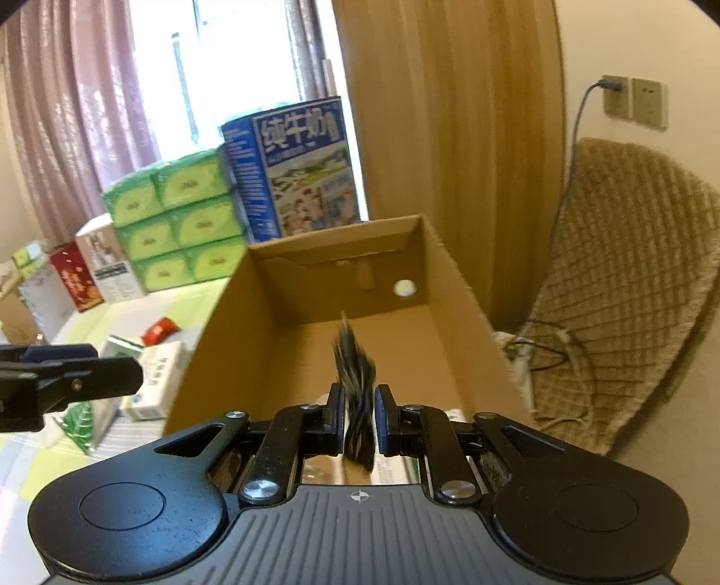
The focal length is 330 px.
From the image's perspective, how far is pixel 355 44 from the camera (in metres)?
0.49

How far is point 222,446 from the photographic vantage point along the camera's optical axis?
0.234 ft

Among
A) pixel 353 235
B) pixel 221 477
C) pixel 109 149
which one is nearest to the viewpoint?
pixel 221 477

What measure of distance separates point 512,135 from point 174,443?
79.6 centimetres

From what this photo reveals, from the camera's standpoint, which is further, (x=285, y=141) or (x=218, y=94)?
(x=218, y=94)

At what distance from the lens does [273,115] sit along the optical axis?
46.2 cm

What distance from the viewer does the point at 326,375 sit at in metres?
0.38

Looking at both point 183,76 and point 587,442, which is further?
point 183,76

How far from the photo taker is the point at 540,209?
0.73 metres

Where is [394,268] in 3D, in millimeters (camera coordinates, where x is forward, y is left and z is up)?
(410, -44, 53)

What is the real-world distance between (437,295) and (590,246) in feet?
1.46

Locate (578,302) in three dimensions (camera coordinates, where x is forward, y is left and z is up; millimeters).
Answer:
(624, -479, 20)

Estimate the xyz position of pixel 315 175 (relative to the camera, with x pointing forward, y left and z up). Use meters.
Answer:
(0.576, 0.078, 0.247)

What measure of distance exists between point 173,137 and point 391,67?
52.83 inches

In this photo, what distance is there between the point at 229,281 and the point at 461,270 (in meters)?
0.63

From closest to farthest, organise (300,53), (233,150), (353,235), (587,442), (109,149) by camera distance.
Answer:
(353,235)
(233,150)
(587,442)
(300,53)
(109,149)

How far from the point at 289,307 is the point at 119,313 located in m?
0.44

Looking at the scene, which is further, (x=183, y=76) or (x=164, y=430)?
(x=183, y=76)

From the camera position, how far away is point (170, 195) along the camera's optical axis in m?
0.50

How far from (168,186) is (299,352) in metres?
0.38

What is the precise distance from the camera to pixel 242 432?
83 mm

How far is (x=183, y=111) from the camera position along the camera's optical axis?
1301 mm

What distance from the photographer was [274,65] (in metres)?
1.27
